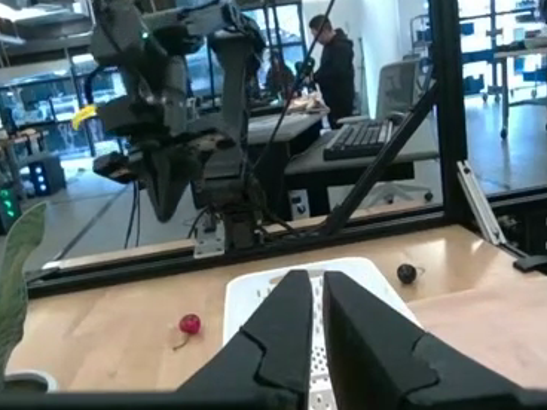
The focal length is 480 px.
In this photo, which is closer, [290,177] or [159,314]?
[159,314]

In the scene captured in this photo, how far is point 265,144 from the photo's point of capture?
1.126m

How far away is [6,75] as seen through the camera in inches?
189.98

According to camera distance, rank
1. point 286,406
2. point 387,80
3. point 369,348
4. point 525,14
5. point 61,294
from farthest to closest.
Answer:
point 525,14, point 387,80, point 61,294, point 369,348, point 286,406

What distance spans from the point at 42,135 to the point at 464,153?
4846 mm

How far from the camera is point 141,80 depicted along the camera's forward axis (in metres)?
0.535

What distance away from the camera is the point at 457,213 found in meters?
0.790

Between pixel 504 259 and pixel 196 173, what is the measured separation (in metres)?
0.422

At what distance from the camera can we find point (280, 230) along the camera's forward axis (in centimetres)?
83.6

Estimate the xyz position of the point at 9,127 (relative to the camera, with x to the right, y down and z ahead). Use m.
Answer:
(-2.606, -0.770, 4.744)

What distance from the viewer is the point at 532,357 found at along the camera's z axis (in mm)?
426

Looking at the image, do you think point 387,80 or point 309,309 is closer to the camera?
point 309,309

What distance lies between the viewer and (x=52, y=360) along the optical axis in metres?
0.562

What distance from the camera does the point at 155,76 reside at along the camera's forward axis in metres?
0.547

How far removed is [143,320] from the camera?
62.9 centimetres

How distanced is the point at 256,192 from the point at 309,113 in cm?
73.4

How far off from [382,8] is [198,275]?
448.4cm

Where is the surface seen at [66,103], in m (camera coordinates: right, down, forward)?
(-2.090, -1.025, 4.853)

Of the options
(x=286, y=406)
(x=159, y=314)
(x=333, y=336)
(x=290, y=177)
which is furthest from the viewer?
(x=290, y=177)

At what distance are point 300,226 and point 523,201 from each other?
37.8 centimetres

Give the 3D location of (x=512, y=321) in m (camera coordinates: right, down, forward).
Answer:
(0.244, 0.119, 0.486)

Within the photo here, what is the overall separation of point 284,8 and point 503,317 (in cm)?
473.4

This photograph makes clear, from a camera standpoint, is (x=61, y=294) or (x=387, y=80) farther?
(x=387, y=80)
